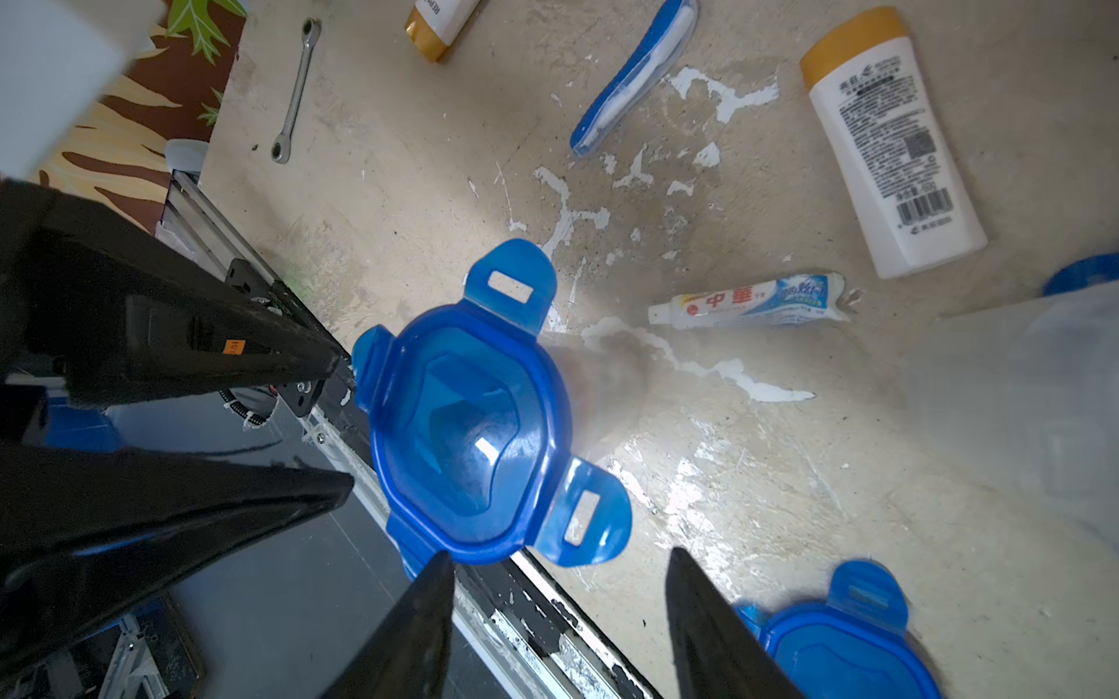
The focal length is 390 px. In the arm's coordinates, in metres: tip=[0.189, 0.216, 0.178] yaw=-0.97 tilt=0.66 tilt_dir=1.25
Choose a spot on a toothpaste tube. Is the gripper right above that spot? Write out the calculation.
Toothpaste tube: at (798, 299)
Where the gripper would land: (600, 528)
Gap right in the image ~ 0.067 m
Gap up in the image ~ 0.082 m
Image right, in the arm's axes = (cos(yaw), sin(yaw)) = (cos(-0.97), sin(-0.97)) = (0.565, -0.825)
Image up, in the arm's axes = (-sin(yaw), cos(yaw)) = (0.825, 0.565)
Move = gap right * image right + gap up * image up = 0.067 * (0.565, -0.825) + 0.082 * (0.825, 0.565) = (0.106, -0.009) m
New position = tip + move = (0.189, 0.216) + (0.106, -0.009) = (0.295, 0.207) m
Distance to move = sqrt(0.106**2 + (-0.009)**2) = 0.106 m
Lined up (within 0.02 m)? 0.106 >= 0.02, so no
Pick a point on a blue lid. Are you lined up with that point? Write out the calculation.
Blue lid: at (460, 396)
Where the gripper would land: (600, 528)
Gap right in the image ~ -0.050 m
Gap up in the image ~ 0.037 m
Image right, in the arm's axes = (cos(yaw), sin(yaw)) = (cos(-0.97), sin(-0.97)) = (0.565, -0.825)
Image up, in the arm's axes = (-sin(yaw), cos(yaw)) = (0.825, 0.565)
Move = gap right * image right + gap up * image up = -0.050 * (0.565, -0.825) + 0.037 * (0.825, 0.565) = (0.002, 0.062) m
New position = tip + move = (0.189, 0.216) + (0.002, 0.062) = (0.191, 0.278) m
Distance to move = sqrt(0.002**2 + 0.062**2) = 0.062 m
Lined up (within 0.02 m)? 0.062 >= 0.02, so no
